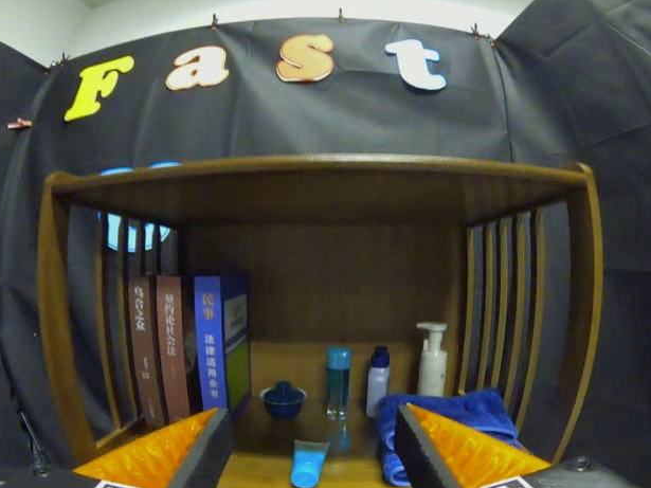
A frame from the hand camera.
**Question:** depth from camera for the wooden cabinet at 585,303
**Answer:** Close to 26.9 centimetres.

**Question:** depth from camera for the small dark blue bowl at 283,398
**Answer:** Close to 51.4 centimetres.

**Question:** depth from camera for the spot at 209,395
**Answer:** Close to 45.8 centimetres.

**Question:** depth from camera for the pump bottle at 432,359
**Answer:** Close to 51.5 centimetres.

